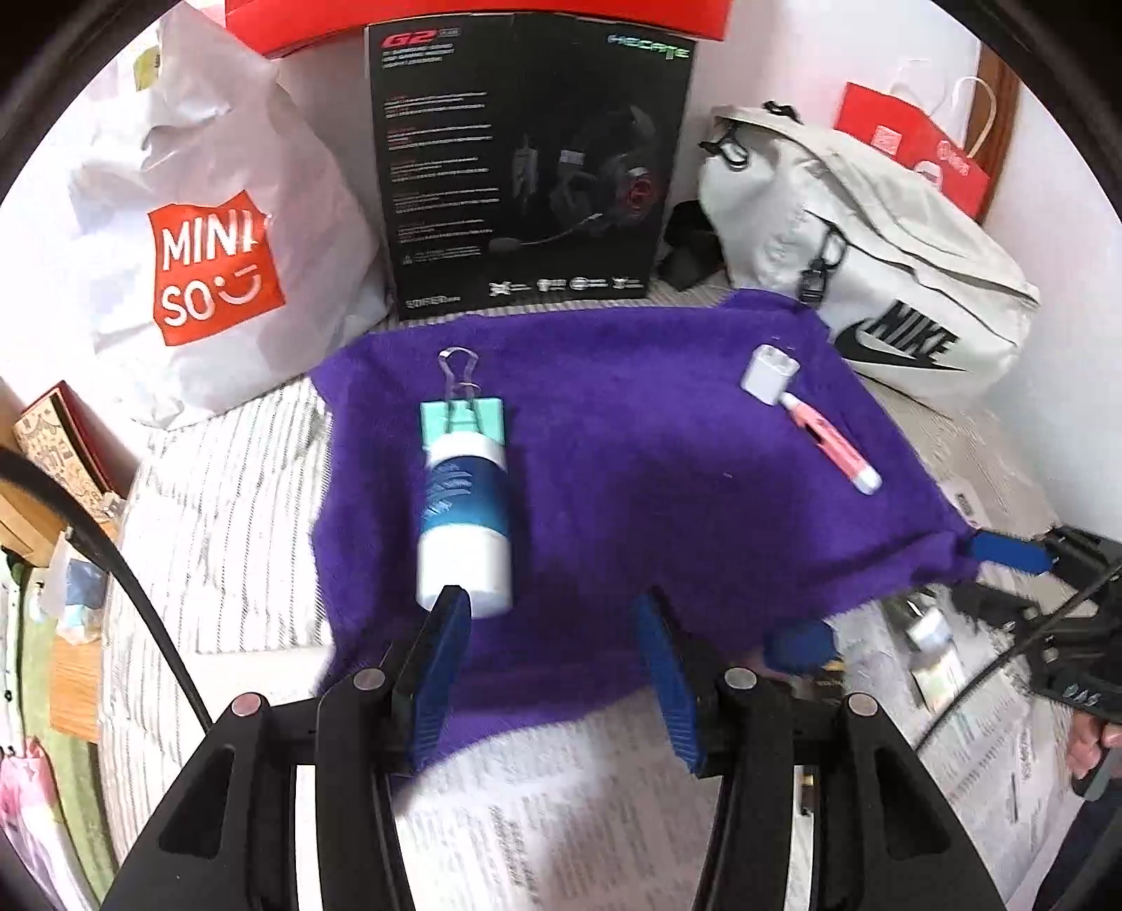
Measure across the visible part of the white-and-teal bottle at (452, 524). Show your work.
Physical size ~ 3.5 cm
Endpoints: (421, 524), (508, 524)
Size in pixels = 508 - 421 = 87 px
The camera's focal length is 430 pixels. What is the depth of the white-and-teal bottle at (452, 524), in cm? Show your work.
Depth = focal length * physical size / size in pixels = 430 * 3.5 / 87 = 17.3 cm
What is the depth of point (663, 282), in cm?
36.5
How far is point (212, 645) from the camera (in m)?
0.156
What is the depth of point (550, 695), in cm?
13.3
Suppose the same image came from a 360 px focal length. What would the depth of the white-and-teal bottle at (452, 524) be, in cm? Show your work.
Depth = focal length * physical size / size in pixels = 360 * 3.5 / 87 = 14.5 cm
